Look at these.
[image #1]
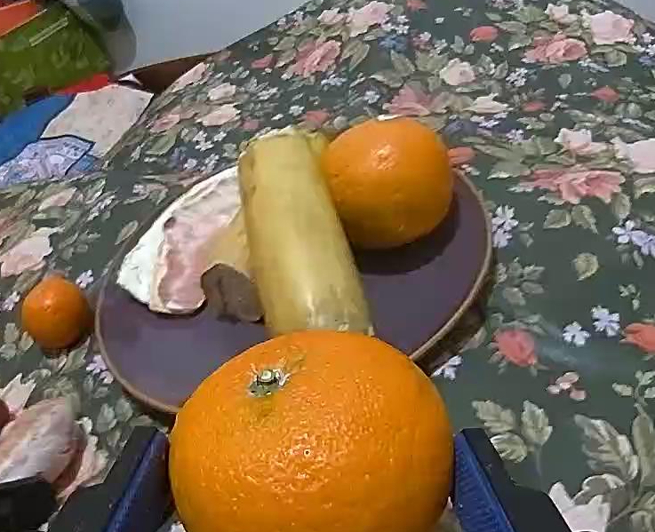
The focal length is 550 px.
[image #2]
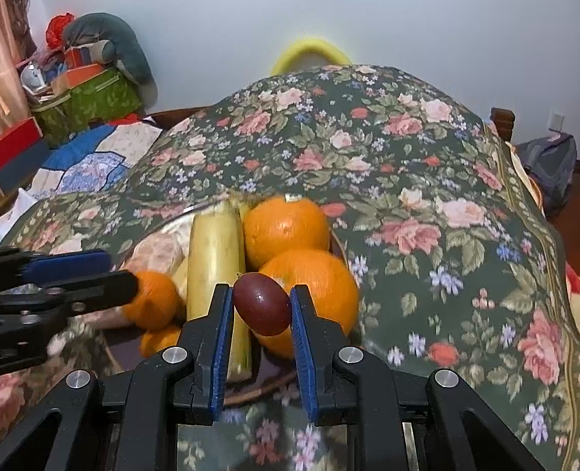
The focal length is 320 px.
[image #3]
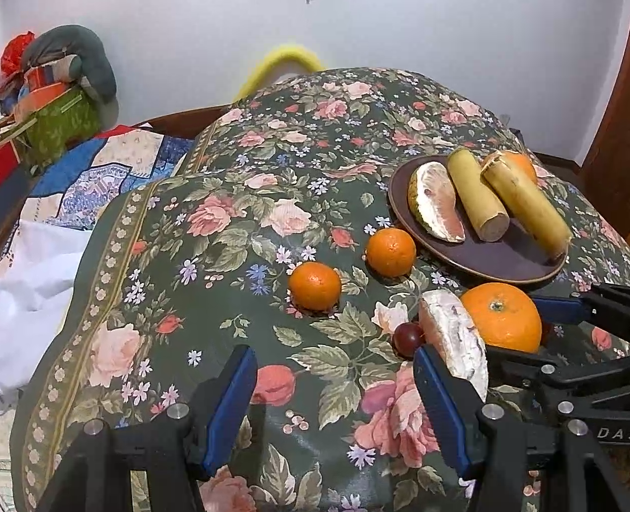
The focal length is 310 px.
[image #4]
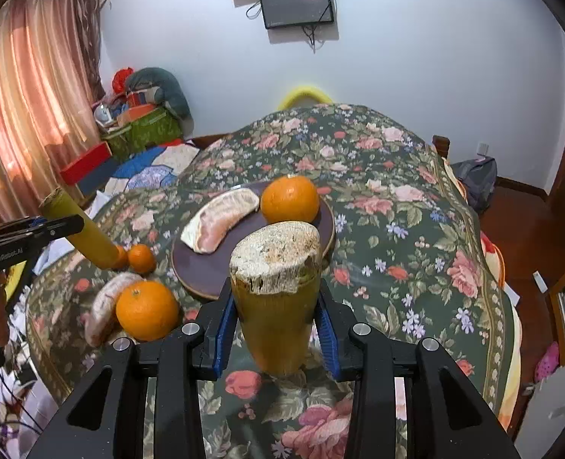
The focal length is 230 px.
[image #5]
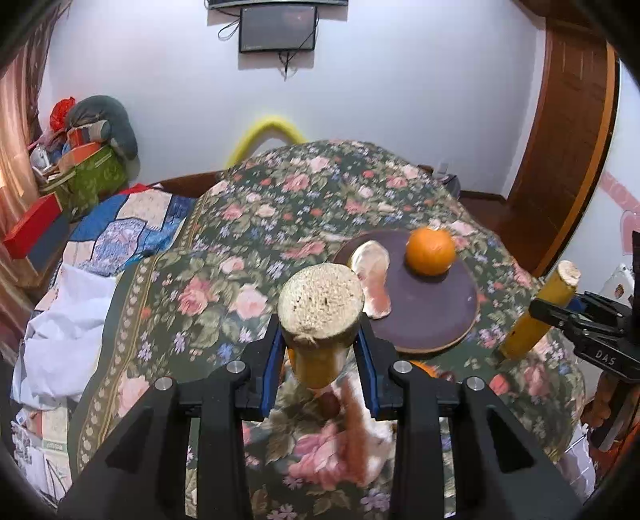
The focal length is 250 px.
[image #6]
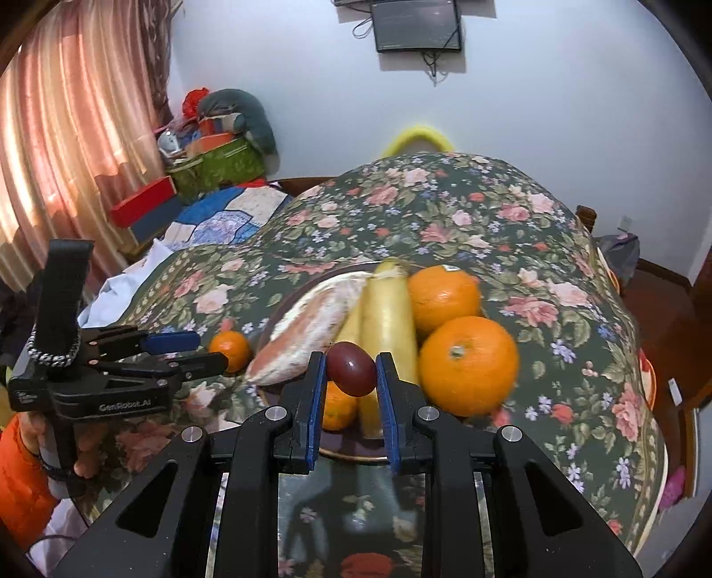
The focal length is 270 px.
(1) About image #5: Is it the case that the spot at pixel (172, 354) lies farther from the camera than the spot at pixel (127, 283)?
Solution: No.
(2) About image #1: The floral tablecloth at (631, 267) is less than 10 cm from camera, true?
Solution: No.
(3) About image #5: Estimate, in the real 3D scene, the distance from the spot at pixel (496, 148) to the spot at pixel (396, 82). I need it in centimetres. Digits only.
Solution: 111.1
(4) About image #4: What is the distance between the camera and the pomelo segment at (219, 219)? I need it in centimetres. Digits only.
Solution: 28.8
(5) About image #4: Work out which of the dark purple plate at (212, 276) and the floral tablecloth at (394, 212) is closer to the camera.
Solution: dark purple plate
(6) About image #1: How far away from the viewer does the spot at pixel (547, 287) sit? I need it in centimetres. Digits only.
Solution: 22.5
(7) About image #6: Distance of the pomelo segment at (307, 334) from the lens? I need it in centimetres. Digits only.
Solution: 18.7
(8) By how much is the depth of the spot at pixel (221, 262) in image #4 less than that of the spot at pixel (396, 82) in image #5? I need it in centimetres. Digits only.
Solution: 91.0
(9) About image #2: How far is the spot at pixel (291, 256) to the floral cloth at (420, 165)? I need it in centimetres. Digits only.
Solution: 27.5
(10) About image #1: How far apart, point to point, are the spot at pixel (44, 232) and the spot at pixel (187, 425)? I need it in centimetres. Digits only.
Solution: 29.9
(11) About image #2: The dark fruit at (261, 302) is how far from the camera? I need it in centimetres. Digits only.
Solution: 11.8
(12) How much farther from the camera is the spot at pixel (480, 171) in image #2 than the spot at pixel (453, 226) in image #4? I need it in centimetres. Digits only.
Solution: 11.7
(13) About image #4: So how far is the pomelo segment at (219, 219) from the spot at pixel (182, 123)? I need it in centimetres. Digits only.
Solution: 171.9
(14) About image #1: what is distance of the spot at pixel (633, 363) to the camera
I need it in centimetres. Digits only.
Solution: 19.2
